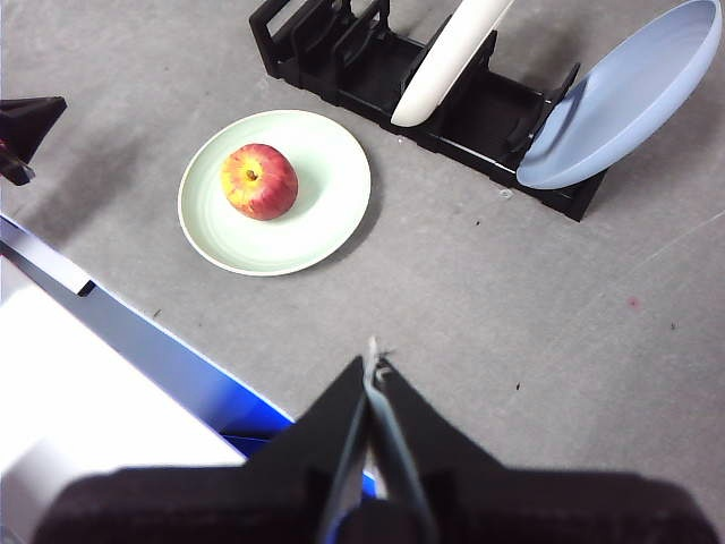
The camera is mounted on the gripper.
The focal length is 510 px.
Between the plate at (332, 195) and the spot at (559, 393), the one lying at greater depth is the plate at (332, 195).
The range from the camera to the spot at (629, 146) is 14.7 inches.
The spot at (647, 405) appears at a camera distance of 17.0 inches.
The depth of the apple at (261, 181) is 18.8 inches.
